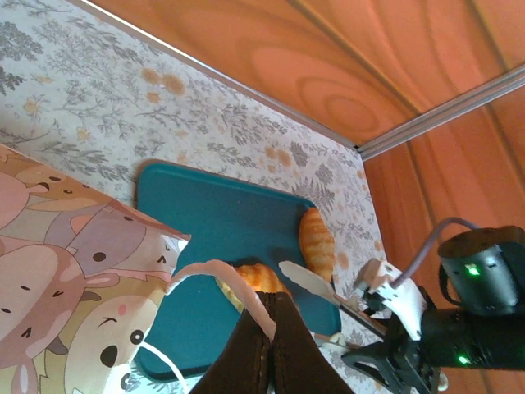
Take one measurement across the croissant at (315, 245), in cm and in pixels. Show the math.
Physical span ≈ 6.3 cm
Edge pixels: (300, 246), (334, 244)
Span in pixels = √((334 − 300)² + (246 − 244)²) = 34 px
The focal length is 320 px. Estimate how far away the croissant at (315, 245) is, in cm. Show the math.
Depth = focal length × physical span / span in pixels = 320 × 6.3 / 34 = 59.3 cm
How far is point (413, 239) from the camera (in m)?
0.835
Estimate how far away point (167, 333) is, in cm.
37.2
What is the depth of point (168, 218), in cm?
42.7
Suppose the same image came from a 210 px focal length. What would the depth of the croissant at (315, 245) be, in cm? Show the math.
Depth = focal length × physical span / span in pixels = 210 × 6.3 / 34 = 38.9 cm
